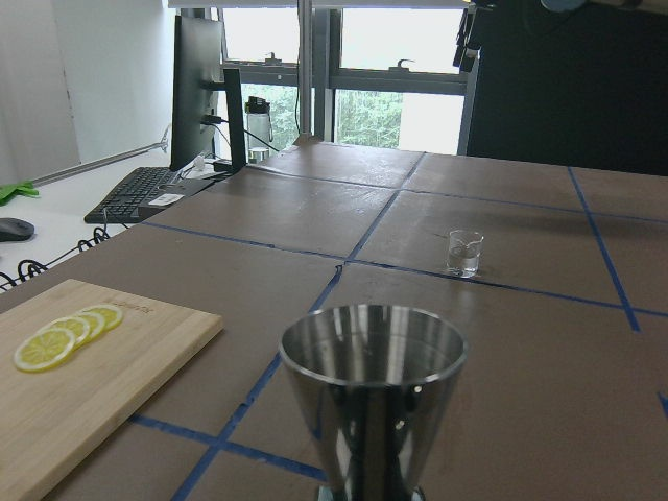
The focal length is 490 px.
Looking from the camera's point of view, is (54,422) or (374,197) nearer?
(54,422)

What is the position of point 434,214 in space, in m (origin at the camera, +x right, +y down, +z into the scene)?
(0.200, -0.078, 0.970)

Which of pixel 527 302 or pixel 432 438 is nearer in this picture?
pixel 432 438

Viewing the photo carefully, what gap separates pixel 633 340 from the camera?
1.933 ft

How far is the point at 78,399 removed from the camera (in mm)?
444

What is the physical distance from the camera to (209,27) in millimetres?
1162

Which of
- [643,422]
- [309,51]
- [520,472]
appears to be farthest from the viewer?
[309,51]

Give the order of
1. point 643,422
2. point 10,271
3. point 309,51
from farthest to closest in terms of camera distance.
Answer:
point 309,51, point 10,271, point 643,422

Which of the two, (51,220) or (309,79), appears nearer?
(51,220)

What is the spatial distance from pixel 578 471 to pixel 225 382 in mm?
335

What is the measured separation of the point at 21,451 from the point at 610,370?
1.896 feet

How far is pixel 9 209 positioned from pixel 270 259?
0.832m

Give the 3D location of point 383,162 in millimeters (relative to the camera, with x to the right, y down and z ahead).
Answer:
(135, -251, 1340)

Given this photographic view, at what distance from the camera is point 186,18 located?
0.972 meters

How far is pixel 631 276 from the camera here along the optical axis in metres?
0.747

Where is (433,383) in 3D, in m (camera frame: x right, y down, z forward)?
(0.037, 0.049, 0.182)

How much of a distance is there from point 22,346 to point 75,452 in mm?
169

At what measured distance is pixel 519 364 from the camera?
54.0 cm

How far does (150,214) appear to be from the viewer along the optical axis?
1051 millimetres

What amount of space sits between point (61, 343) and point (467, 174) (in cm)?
101.1

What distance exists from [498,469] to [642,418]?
0.565ft

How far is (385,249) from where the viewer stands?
31.80 inches

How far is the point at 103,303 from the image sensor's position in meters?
0.596
